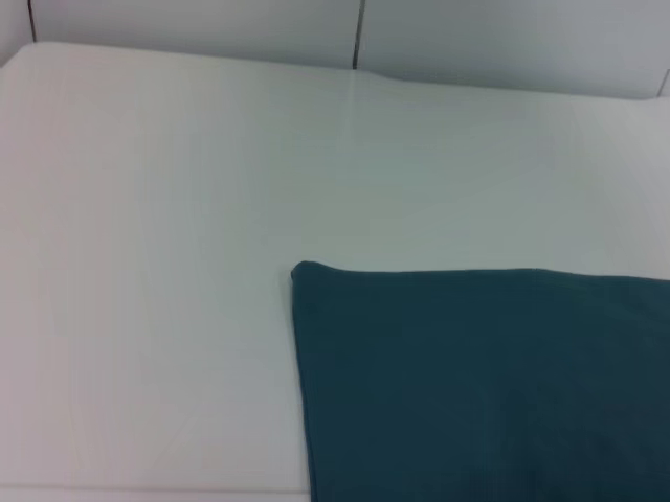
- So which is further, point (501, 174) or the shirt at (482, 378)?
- Point (501, 174).
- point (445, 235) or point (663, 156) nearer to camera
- Point (445, 235).
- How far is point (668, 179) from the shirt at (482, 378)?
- Roughly 364 mm.
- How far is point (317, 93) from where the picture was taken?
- Roughly 694 mm.
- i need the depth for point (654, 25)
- Roughly 749 mm.
